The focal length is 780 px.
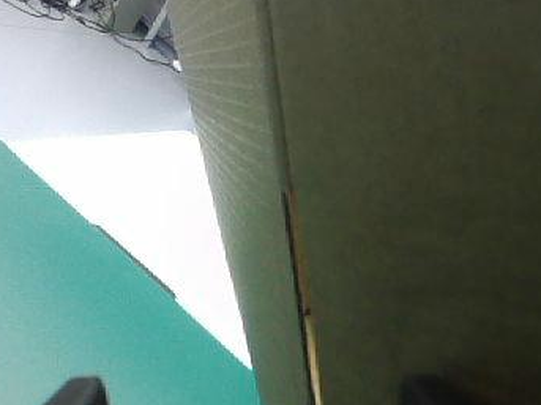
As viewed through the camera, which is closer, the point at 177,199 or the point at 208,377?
the point at 208,377

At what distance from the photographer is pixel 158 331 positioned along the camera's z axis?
0.84 metres

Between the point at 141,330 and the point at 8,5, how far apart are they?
3684 mm

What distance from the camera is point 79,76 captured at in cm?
387.9

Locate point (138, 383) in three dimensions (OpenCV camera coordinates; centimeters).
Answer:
(-12.9, 17.7, 75.0)

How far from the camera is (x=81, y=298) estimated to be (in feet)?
2.66

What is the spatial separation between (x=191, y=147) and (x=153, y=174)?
0.30 meters

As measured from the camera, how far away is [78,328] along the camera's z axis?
0.77 m

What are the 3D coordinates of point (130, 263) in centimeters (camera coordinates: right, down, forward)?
(-16.8, 7.4, 92.8)

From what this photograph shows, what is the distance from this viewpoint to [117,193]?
152.8cm

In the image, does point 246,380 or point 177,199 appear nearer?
point 246,380

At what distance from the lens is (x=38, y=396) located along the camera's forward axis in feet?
2.16

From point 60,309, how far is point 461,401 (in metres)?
0.71

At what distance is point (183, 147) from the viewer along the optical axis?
1963 mm

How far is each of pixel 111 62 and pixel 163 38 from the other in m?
0.99

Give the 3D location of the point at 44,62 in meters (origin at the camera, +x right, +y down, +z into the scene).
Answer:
(-1.086, -0.676, 3.767)

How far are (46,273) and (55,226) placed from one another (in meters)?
0.10

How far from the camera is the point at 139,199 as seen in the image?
1.56 m

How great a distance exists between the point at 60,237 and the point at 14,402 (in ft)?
0.92

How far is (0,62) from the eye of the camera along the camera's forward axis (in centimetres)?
346.4
